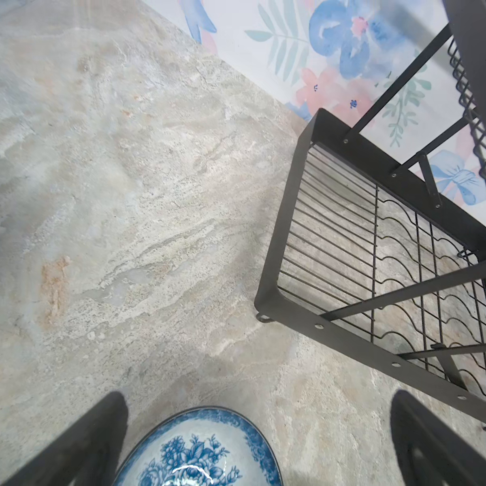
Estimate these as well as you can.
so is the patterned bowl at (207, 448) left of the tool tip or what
Yes

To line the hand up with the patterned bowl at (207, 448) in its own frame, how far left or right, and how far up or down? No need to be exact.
39 mm left and 138 mm down.

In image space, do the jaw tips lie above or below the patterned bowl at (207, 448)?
Above.

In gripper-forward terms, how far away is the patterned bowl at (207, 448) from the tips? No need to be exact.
64 mm forward.

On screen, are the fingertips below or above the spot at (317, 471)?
Above.

